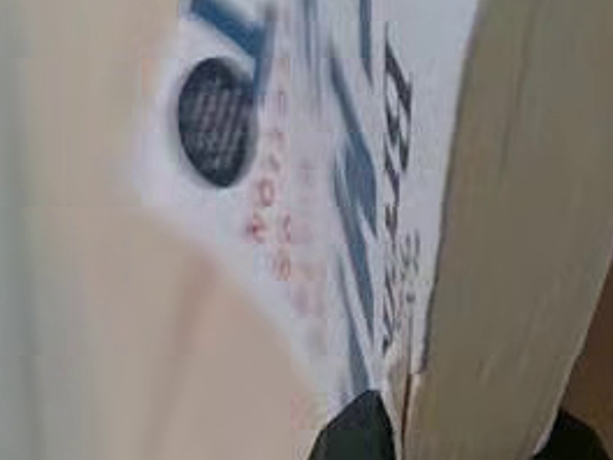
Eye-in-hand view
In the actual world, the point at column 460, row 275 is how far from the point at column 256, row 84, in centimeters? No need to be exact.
13 cm
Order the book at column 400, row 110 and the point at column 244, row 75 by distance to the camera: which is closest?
the book at column 400, row 110
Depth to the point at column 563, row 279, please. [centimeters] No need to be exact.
7 cm
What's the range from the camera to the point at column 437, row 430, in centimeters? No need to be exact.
8 cm
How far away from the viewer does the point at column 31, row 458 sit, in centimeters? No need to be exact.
89 cm
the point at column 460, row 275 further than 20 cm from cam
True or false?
false
